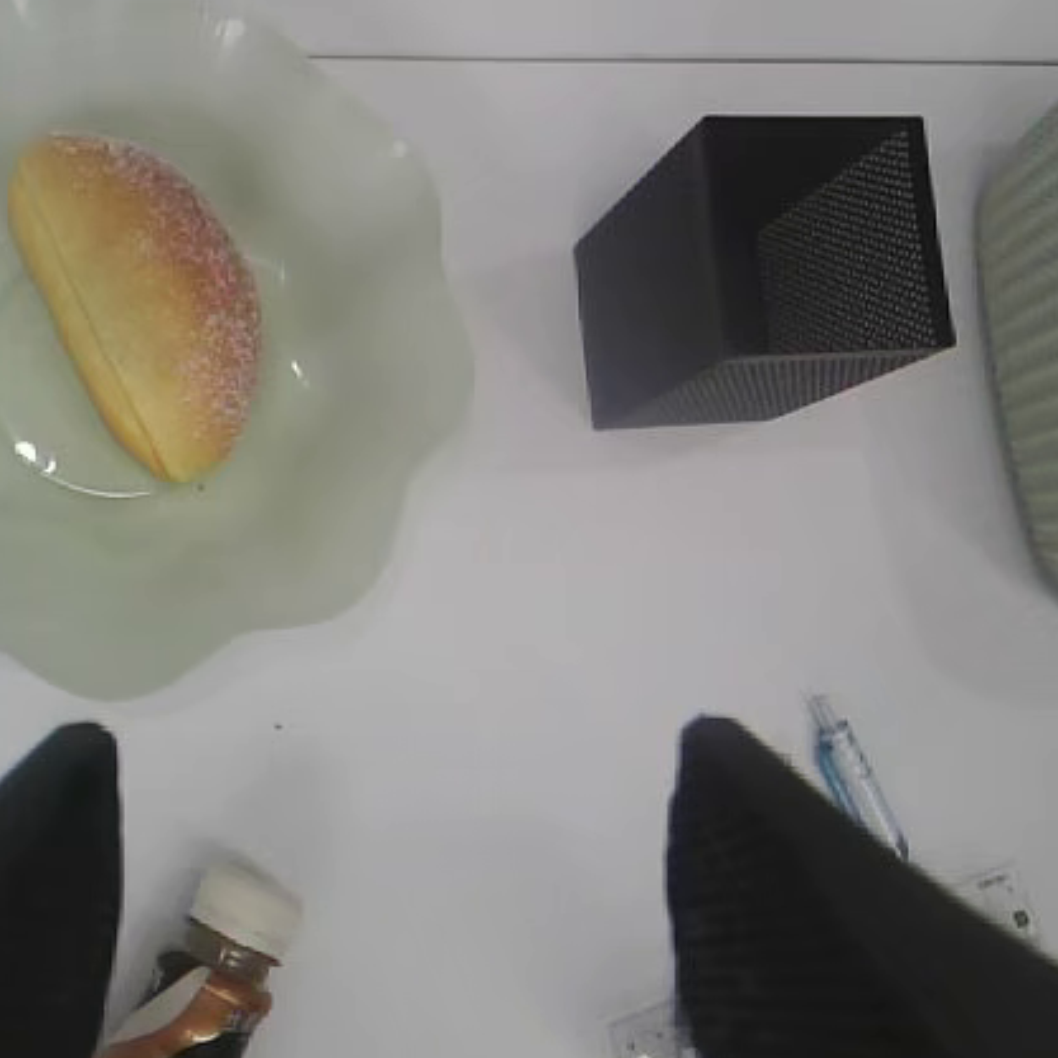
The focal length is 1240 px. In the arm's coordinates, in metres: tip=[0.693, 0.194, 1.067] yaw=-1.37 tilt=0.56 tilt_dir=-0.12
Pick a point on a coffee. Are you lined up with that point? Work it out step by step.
Coffee: pixel (196, 1031)
Going straight down, the gripper lands at: (201, 721)
Gap right in the picture ≈ -0.001 m
Gap up in the picture ≈ -0.086 m
Picture right, in the arm's axes = (cos(yaw), sin(yaw)) = (cos(-1.37), sin(-1.37)) = (0.199, -0.980)
Picture up, in the arm's axes = (-sin(yaw), cos(yaw)) = (0.980, 0.199)
Move = gap right * picture right + gap up * picture up = -0.001 * (0.199, -0.980) + (-0.086) * (0.980, 0.199) = (-0.084, -0.016) m
Target = tip + move = (0.693, 0.194) + (-0.084, -0.016) = (0.609, 0.178) m
Distance to move = sqrt((-0.084)^2 + (-0.016)^2) = 0.086 m
Lined up (within 0.02 m)? 0.086 >= 0.02, so no
